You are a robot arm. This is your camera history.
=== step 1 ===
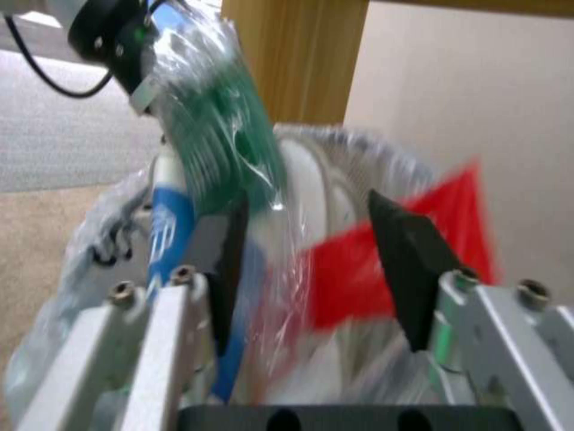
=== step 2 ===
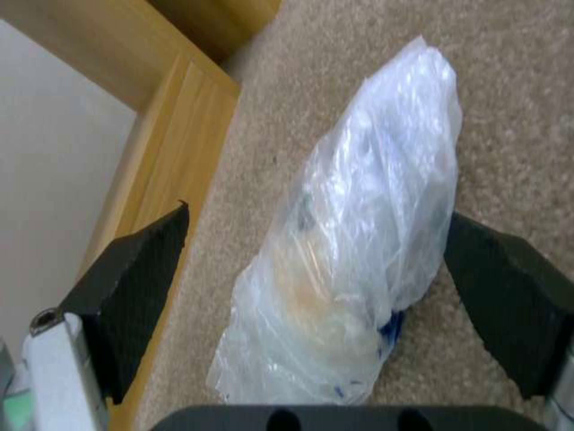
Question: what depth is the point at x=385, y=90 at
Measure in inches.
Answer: 4.3 inches

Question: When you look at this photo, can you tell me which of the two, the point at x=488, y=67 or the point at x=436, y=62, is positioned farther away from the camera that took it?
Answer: The point at x=488, y=67

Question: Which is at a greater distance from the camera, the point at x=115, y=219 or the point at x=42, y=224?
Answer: The point at x=42, y=224

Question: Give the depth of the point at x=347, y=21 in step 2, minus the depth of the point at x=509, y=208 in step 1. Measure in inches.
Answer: -17.9 inches

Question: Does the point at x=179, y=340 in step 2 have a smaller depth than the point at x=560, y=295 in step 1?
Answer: Yes

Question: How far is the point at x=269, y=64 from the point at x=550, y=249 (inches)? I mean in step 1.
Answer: 27.5 inches

